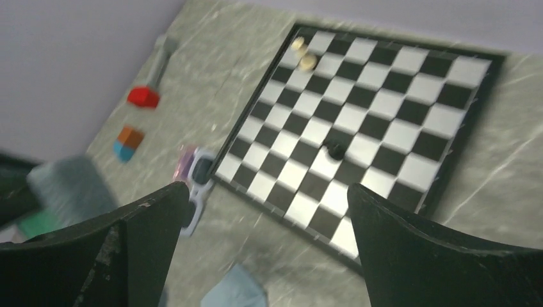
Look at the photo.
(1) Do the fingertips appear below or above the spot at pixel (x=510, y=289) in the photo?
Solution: Above
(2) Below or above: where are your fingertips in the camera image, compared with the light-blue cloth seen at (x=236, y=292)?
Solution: Above
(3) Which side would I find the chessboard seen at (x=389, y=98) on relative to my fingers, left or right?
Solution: Right
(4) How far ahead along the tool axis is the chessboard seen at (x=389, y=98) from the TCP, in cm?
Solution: 21.3 centimetres
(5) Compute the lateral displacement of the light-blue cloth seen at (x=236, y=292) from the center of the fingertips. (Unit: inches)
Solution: Left: 2.0 inches
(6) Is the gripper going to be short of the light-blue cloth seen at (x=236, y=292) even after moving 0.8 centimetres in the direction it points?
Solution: Yes
